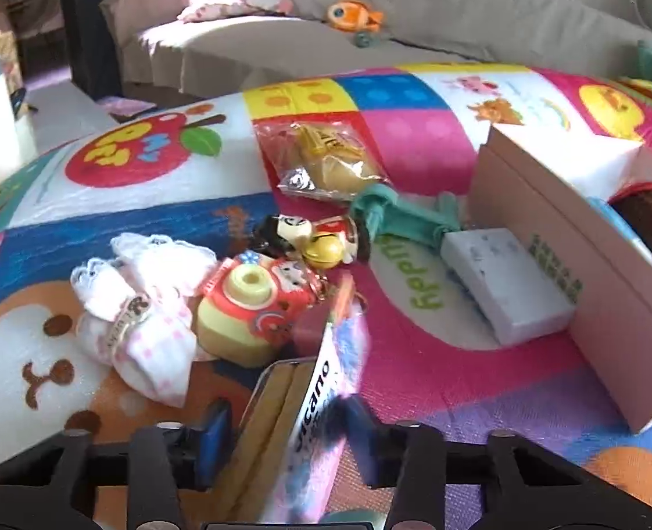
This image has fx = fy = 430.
Operator: From the viewpoint of this shot, is the spot at (22,139) under 30 cm away?
A. No B. Yes
Robot: A. No
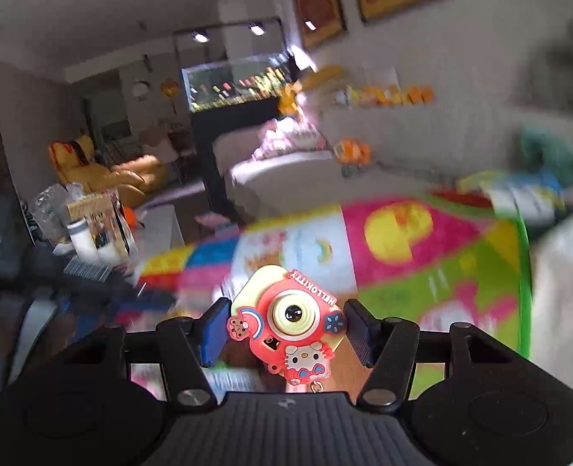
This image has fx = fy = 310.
Operator: From the viewpoint of this shot, is the spot at (207,409) under 3.5 cm away?
A. Yes B. No
Robot: B. No
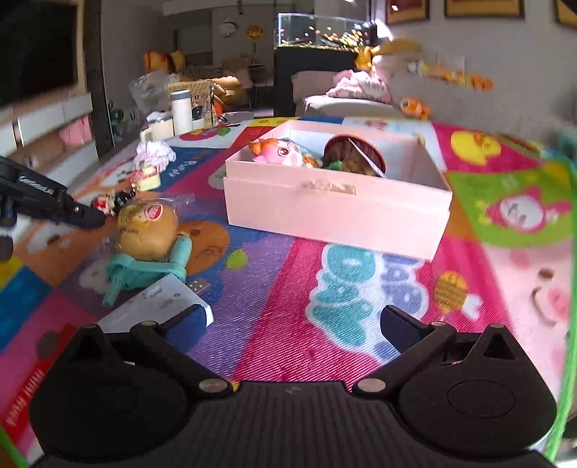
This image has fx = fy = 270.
Operator: From the viewpoint of this shot, is the spot at (477,224) under 10 cm away?
A. No B. Yes
Robot: A. No
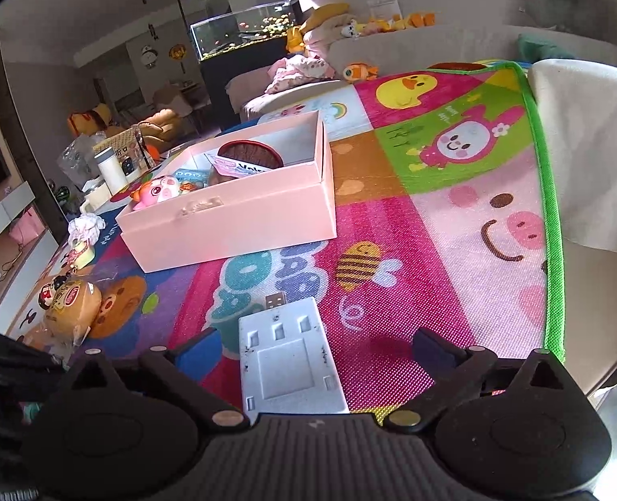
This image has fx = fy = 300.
Operator: From the viewpoint of this shot, is the spot at (543,297) under 7 cm away?
A. No B. Yes
Robot: A. No
